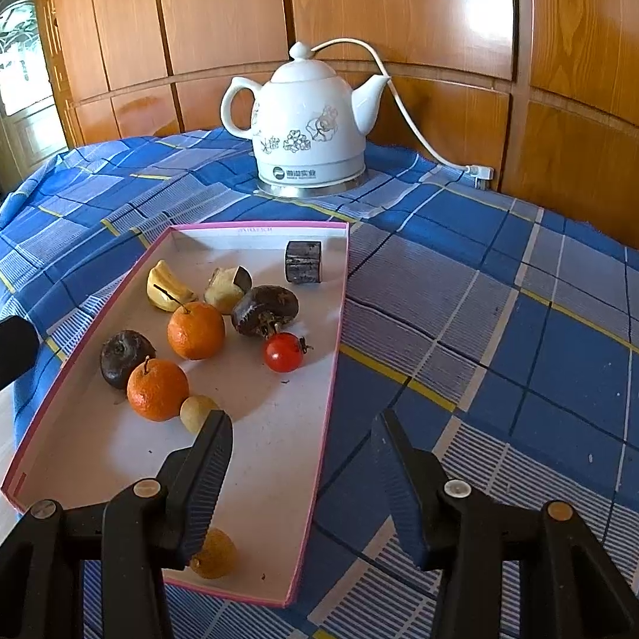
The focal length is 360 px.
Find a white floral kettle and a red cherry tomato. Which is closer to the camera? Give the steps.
White floral kettle: pixel (310, 126), depth ≈ 37.9 cm
Red cherry tomato: pixel (284, 350), depth ≈ 22.8 cm
Depths: 22.8 < 37.9
Closer: red cherry tomato
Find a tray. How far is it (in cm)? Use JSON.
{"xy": [87, 446], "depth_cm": 20.5}
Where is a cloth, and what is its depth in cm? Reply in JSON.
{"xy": [553, 361], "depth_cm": 23.4}
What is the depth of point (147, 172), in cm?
60.4
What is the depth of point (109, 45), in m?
0.742
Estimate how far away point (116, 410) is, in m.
0.226
